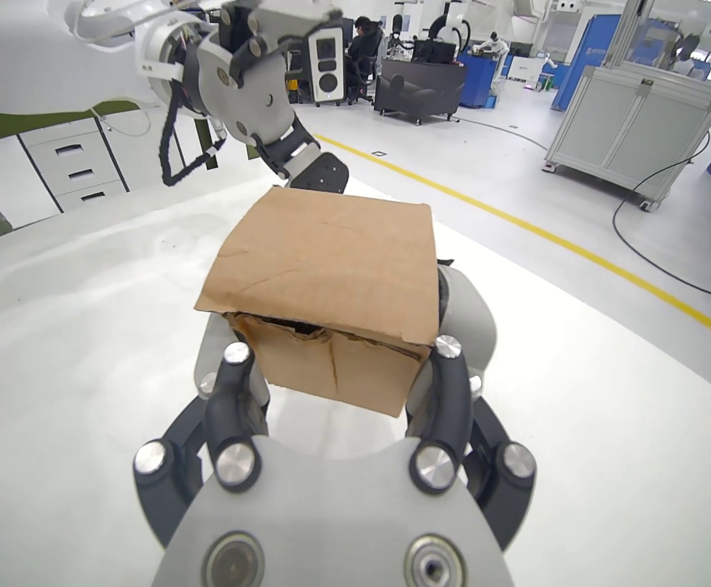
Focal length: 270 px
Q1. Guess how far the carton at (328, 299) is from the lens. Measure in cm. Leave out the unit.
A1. 8.4

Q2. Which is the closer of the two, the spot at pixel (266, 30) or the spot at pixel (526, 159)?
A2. spot at pixel (266, 30)

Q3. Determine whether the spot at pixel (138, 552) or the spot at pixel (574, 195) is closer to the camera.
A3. spot at pixel (138, 552)

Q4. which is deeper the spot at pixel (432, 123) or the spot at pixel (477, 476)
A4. spot at pixel (432, 123)

